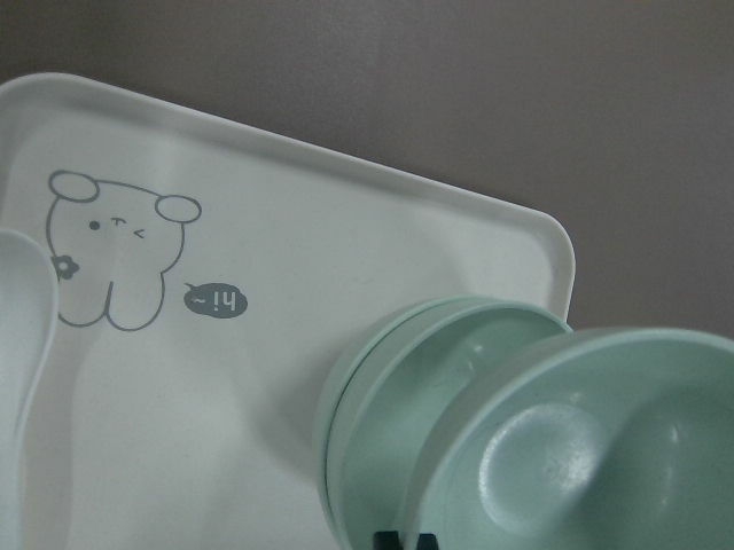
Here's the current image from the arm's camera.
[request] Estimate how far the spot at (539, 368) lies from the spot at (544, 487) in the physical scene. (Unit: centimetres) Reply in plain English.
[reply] Measured in 3D, the distance from the spot at (544, 487) to the spot at (539, 368) is 6.1 centimeters.
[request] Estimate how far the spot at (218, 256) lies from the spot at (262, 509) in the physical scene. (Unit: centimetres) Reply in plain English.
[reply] Measured in 3D, the distance from the spot at (262, 509) to the spot at (218, 256) is 12.7 centimeters.
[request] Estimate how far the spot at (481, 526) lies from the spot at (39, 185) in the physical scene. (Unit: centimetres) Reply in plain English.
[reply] Measured in 3D, the distance from the spot at (39, 185) to the spot at (481, 526) is 22.0 centimeters.
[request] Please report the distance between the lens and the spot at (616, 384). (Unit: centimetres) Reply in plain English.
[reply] From the lens, the spot at (616, 384) is about 19.7 centimeters away.
